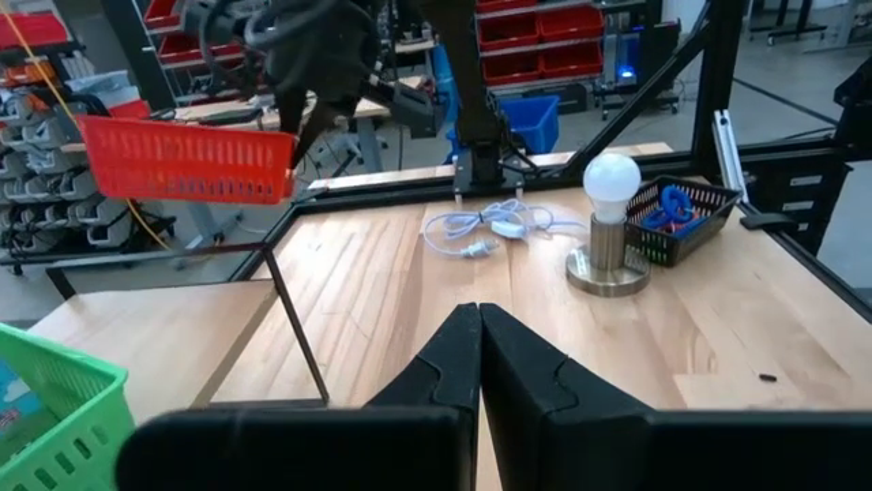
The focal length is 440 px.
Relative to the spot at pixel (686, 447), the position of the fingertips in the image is higher.
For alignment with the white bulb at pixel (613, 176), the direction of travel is right.
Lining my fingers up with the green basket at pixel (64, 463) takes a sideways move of 17.4 cm left.
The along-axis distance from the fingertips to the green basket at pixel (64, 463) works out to 5.0 cm.
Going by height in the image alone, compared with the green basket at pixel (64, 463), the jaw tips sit higher.
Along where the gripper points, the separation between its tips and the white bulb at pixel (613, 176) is 37.1 cm.
